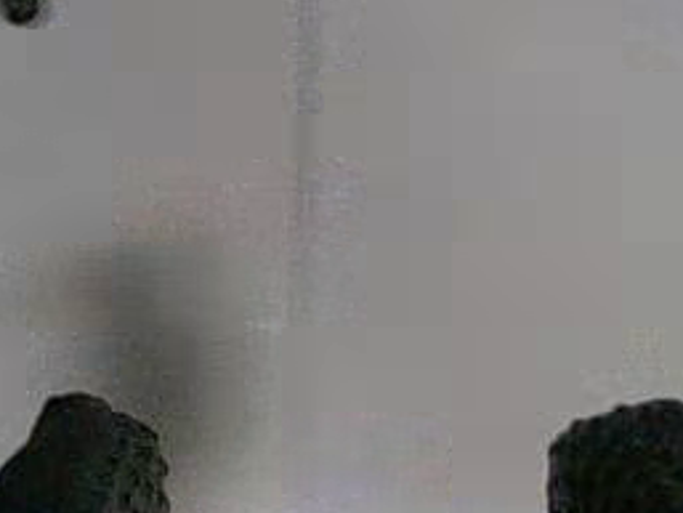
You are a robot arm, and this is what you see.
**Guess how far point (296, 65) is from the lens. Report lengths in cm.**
67.4 cm.

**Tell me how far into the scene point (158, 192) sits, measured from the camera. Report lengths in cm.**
64.3 cm.

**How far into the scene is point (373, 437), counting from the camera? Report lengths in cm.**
63.3 cm.

